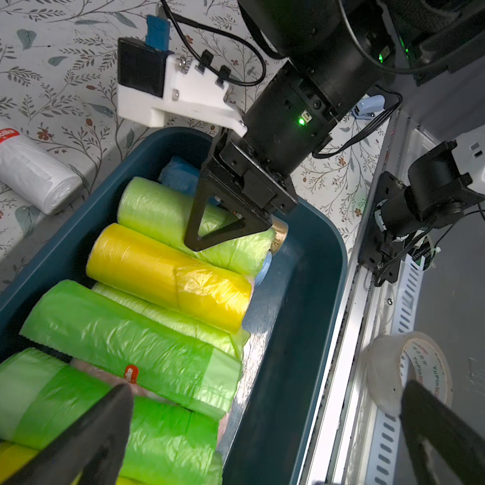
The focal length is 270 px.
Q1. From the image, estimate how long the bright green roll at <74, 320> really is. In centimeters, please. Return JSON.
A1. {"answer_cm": 15}

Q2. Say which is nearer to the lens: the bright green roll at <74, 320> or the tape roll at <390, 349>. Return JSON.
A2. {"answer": "bright green roll"}

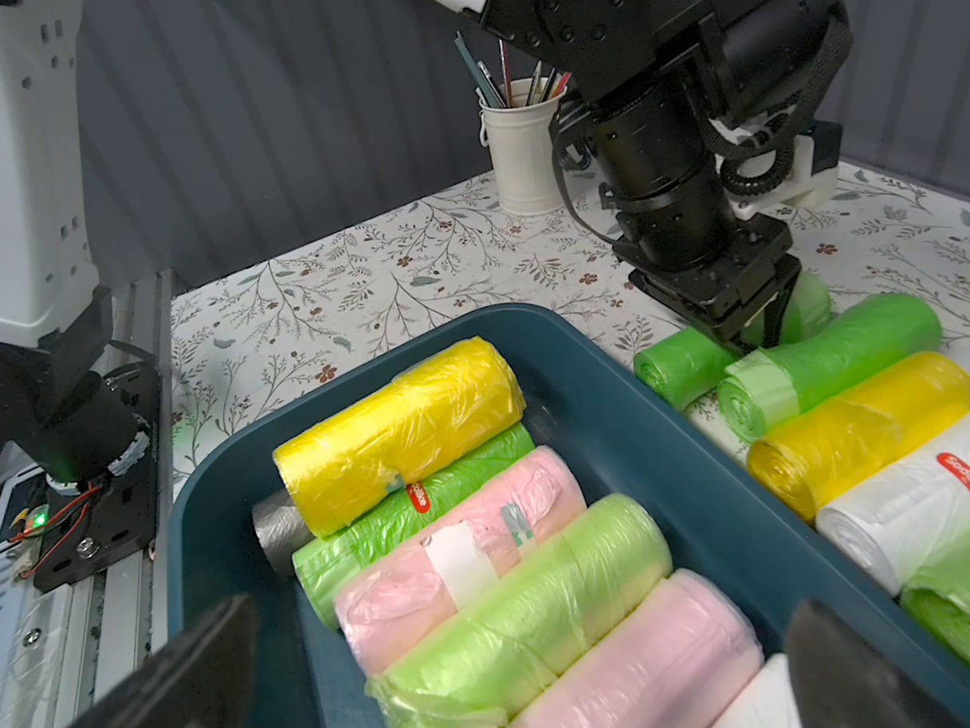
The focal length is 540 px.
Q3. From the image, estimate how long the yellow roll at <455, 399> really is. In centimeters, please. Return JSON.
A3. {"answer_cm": 13}

